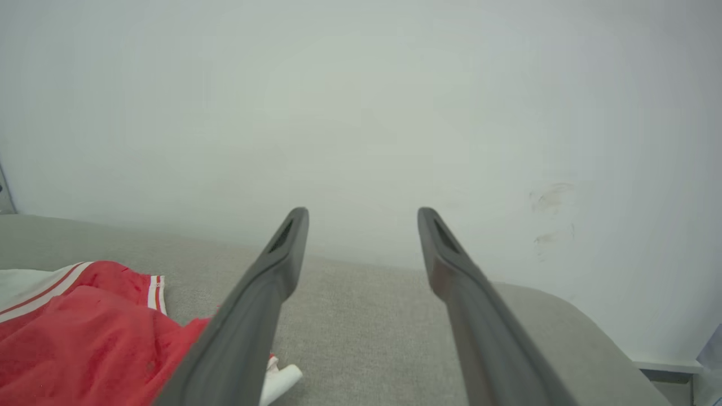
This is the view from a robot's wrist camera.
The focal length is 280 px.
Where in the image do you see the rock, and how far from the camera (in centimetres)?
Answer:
This photo doesn't show any rock.
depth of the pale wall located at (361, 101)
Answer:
It's roughly 54.7 centimeters from the lens.
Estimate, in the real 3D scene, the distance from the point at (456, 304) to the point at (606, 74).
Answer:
Somewhere around 65.1 centimeters.
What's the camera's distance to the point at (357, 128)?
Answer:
Around 56.3 centimeters.
